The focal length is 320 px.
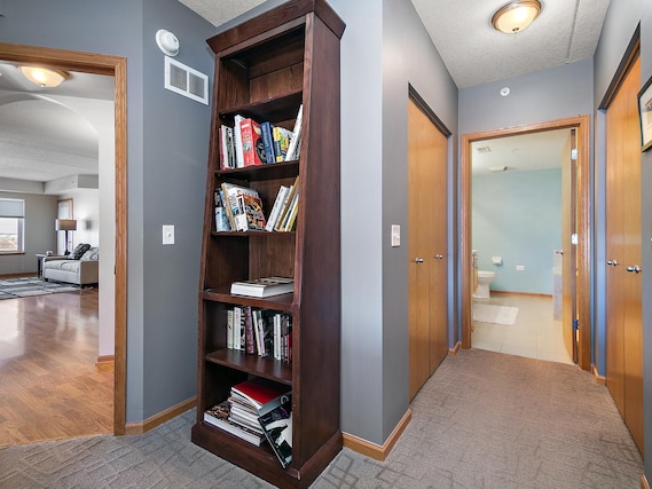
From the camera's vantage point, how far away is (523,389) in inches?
87.7

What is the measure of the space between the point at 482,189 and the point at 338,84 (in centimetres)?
553

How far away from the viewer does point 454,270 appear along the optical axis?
9.70 feet

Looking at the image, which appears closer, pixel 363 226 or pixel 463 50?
pixel 363 226

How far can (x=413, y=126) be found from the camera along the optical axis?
6.85 feet

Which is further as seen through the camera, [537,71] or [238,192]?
[537,71]

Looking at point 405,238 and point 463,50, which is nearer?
point 405,238

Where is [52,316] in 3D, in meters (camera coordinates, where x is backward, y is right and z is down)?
(-4.53, -3.71, 0.98)

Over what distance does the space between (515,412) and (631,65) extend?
2.05 m

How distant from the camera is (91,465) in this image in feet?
5.17

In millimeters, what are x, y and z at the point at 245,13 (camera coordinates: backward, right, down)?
(-2069, -504, -1466)

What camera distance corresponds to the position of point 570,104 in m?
2.58

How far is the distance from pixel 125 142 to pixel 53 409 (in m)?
1.75

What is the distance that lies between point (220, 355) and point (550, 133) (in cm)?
425

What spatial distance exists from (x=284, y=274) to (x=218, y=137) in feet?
2.77

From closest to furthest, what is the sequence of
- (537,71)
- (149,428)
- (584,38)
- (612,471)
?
1. (612,471)
2. (149,428)
3. (584,38)
4. (537,71)

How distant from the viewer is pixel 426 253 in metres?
2.34

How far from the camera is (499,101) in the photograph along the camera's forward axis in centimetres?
288

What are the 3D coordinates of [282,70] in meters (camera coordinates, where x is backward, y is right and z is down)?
(-1.90, -0.25, -1.02)

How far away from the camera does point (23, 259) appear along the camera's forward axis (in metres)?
8.94

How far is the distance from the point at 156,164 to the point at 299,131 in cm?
90

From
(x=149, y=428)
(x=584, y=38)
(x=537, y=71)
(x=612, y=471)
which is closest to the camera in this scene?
(x=612, y=471)

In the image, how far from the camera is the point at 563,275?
3191 millimetres
